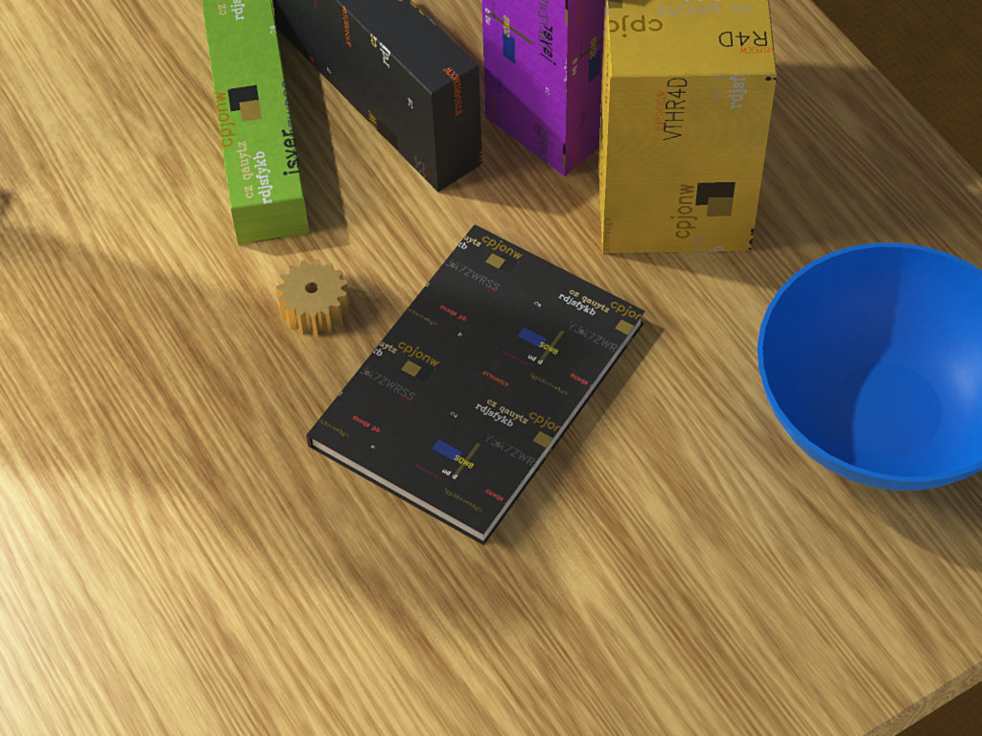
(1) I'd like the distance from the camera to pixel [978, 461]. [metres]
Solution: Somewhere near 1.16 m.
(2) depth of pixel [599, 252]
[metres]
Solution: I'd estimate 1.28 m.
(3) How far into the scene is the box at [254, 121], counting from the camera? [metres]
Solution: Close to 1.29 m.
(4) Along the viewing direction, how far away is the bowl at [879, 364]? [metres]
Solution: The bowl at [879, 364] sits about 1.22 m away.
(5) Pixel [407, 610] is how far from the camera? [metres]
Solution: Maybe 1.15 m.
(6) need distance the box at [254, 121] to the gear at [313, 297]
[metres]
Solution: Just about 0.13 m.
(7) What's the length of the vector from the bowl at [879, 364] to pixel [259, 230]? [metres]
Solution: Close to 0.38 m.
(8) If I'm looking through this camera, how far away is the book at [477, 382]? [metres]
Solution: 1.21 m.
